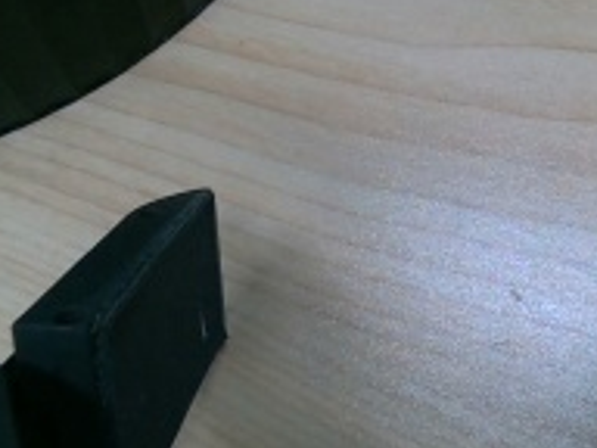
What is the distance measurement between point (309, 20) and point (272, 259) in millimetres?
52

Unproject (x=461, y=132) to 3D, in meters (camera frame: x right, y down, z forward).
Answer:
(0.029, -0.016, 0.118)

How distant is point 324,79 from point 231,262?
0.039m

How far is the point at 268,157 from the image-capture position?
0.120 m

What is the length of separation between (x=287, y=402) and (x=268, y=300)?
0.64 inches

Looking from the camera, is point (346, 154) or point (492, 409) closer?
point (492, 409)

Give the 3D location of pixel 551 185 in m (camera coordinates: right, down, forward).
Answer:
(0.043, -0.007, 0.111)

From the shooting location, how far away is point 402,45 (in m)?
0.128

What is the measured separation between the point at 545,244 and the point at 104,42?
3.28 inches

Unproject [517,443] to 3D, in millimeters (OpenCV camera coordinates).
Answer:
(31, 31, 94)

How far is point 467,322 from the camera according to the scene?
0.102 metres

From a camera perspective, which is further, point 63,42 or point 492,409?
point 63,42

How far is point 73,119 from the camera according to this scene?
0.129m

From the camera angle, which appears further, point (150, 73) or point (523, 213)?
point (150, 73)

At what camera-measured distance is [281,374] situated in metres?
0.103

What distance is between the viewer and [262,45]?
0.432ft

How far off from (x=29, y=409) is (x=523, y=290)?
0.230 ft

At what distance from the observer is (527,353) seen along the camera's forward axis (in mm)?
99

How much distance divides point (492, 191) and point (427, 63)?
0.030 metres

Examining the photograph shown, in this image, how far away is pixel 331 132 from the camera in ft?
0.396

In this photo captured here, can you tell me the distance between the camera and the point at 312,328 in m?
0.105
